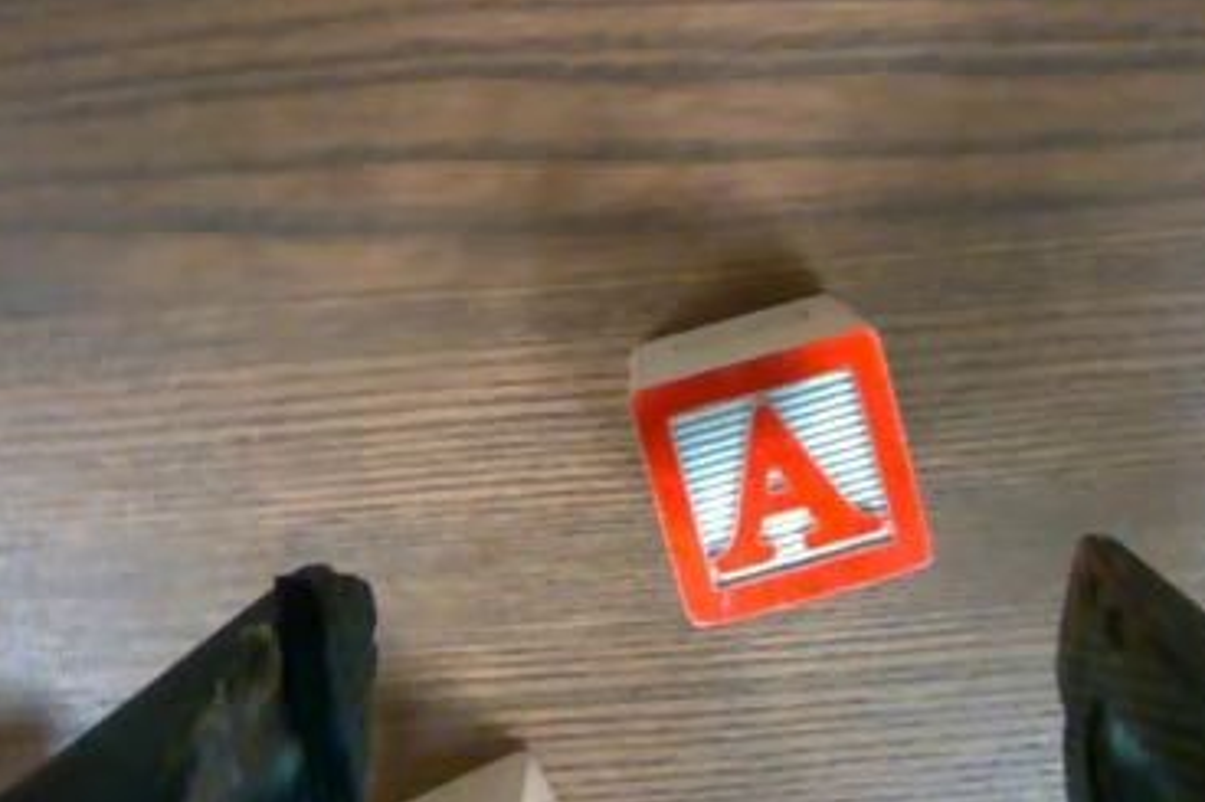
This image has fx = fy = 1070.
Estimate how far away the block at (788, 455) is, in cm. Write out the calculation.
Actual size ~ 3.0 cm
Endpoints: (652, 492), (902, 425)
Apparent size = sqrt((902 - 652)**2 + (492 - 425)**2) = 259 px
Depth = focal length * actual size / apparent size = 1070 * 3.0 / 259 = 12.4 cm
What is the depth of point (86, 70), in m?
0.153
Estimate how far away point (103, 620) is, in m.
0.156
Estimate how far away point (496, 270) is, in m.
0.154
